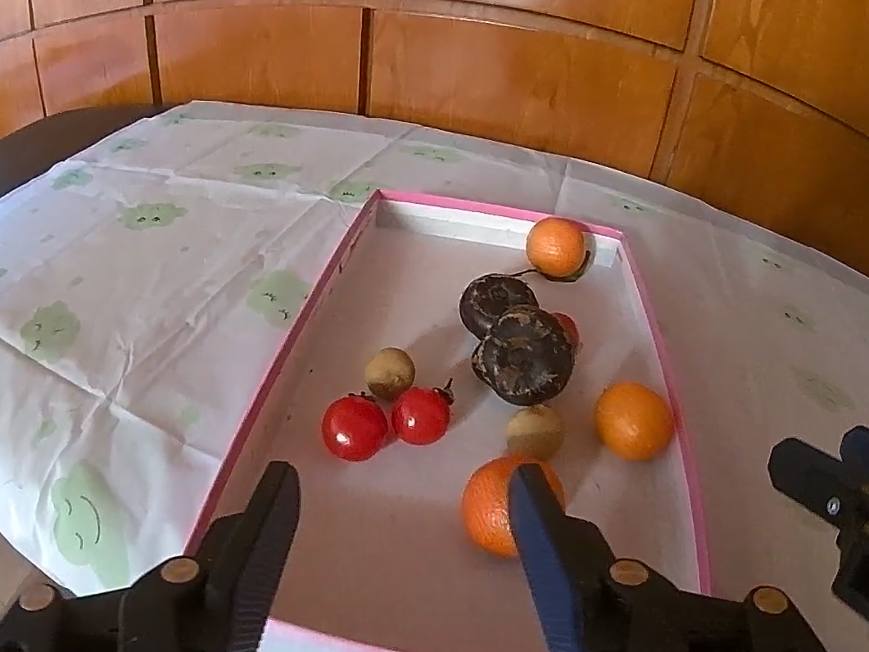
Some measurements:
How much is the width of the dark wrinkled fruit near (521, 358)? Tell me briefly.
Maybe 0.046 meters.
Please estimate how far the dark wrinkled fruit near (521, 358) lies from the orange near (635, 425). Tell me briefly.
It's about 0.062 meters.
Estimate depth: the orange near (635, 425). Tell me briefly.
Somewhere near 0.205 meters.
